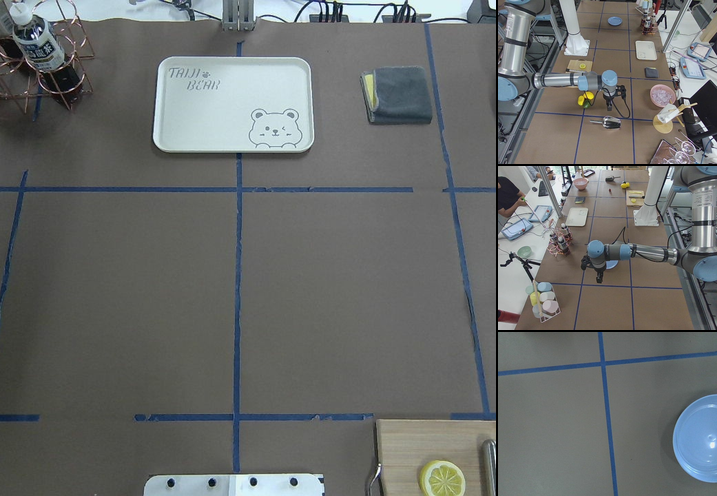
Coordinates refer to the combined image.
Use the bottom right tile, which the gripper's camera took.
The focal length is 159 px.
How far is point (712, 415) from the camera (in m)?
0.37
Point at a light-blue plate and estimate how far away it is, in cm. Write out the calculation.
Pixel: (700, 441)
Edge pixels: (694, 401), (694, 477)
Size in pixels = 477 − 401 = 76 px
True size ≈ 17.7 cm
Distance from the camera = focal length × true size ÷ size in pixels = 159 × 17.7 ÷ 76 = 37.0 cm
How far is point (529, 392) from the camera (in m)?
0.36
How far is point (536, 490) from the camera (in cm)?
38.1
